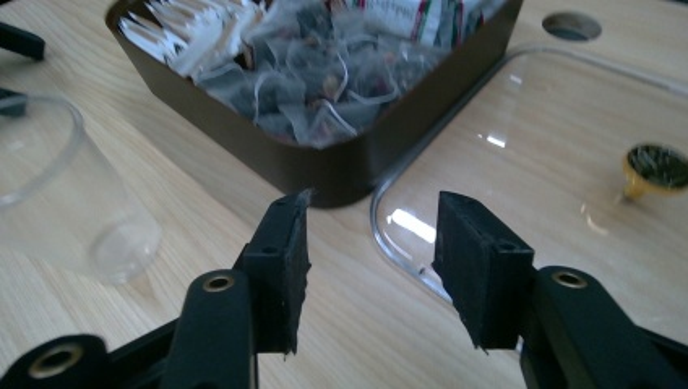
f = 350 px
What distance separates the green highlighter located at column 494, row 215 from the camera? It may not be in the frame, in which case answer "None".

None

is the point at column 518, row 41 more distant from the lens than the tray wall located at column 325, row 166
(yes/no)
It may not be in the frame, in which case answer "None".

Yes.

what is distance of the small gold-rimmed knob located at column 656, row 170 to the camera
It may not be in the frame, in which case answer "None".

About 7.9 in.

which one is more distant the point at column 288, row 299 or the cup located at column 73, row 201
It may not be in the frame, in which case answer "None".

The cup located at column 73, row 201.

